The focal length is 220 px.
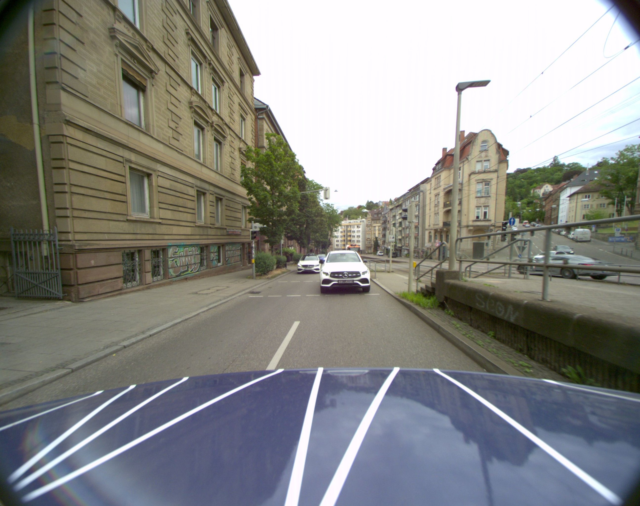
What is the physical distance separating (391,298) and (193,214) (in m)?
10.4

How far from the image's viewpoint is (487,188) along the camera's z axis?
34.5 metres

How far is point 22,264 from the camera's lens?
6365mm

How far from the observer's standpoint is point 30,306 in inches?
247

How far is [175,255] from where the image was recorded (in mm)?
10263

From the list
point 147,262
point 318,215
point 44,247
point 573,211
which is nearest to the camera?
point 44,247

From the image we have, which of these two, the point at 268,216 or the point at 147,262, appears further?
the point at 268,216

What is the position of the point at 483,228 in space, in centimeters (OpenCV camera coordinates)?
(2575, -425, 3563)

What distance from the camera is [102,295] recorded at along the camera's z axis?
712 centimetres

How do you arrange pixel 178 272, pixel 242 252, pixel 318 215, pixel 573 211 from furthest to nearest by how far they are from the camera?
pixel 573 211, pixel 318 215, pixel 242 252, pixel 178 272

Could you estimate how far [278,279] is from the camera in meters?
14.1

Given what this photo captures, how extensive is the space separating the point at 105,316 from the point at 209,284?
217 inches

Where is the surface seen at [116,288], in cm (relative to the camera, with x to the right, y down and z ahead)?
(-690, 112, 759)

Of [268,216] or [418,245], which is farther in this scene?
[418,245]

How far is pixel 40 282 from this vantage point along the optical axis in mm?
6392

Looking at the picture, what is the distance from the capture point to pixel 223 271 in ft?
47.8

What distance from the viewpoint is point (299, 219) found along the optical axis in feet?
85.4

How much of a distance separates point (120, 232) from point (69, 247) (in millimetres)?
1542

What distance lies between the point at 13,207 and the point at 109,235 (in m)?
2.15

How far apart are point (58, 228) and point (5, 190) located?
195cm

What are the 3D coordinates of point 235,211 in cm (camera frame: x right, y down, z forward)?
(-624, -320, 1640)

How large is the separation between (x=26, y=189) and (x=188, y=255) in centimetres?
548
